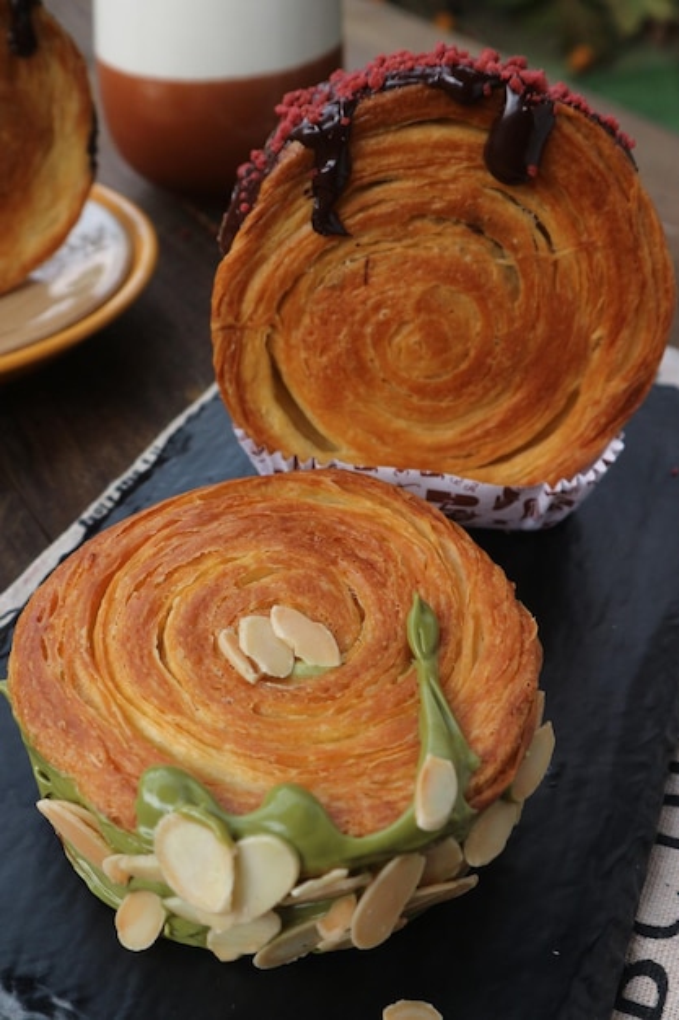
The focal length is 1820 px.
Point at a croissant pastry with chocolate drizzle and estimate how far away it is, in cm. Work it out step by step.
Pixel: (440, 274)
Endpoints: (215, 281), (671, 271)
Span in pixels = sqrt((671 - 215)^2 + (281 - 271)^2) = 456 px
True span ≈ 10.3 cm
Distance from the camera = focal length * true span / span in pixels = 1820 * 10.3 / 456 = 41.1 cm
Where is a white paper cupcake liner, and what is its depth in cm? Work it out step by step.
Pixel: (463, 489)
Endpoints: (251, 460), (583, 499)
Span in pixels = sqrt((583 - 251)^2 + (499 - 460)^2) = 334 px
True span ≈ 7.8 cm
Distance from the camera = focal length * true span / span in pixels = 1820 * 7.8 / 334 = 42.5 cm
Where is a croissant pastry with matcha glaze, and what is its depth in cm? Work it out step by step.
Pixel: (277, 711)
Endpoints: (23, 730), (541, 696)
Span in pixels = sqrt((541 - 23)^2 + (730 - 696)^2) = 519 px
True span ≈ 9.6 cm
Distance from the camera = focal length * true span / span in pixels = 1820 * 9.6 / 519 = 33.7 cm
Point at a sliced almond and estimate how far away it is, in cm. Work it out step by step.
Pixel: (385, 900)
Endpoints: (357, 947), (414, 854)
Span in pixels = sqrt((414 - 357)^2 + (947 - 854)^2) = 109 px
True span ≈ 1.9 cm
Distance from the camera = focal length * true span / span in pixels = 1820 * 1.9 / 109 = 31.7 cm
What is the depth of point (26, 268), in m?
0.493
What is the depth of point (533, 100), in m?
0.385
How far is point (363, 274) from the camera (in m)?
0.412
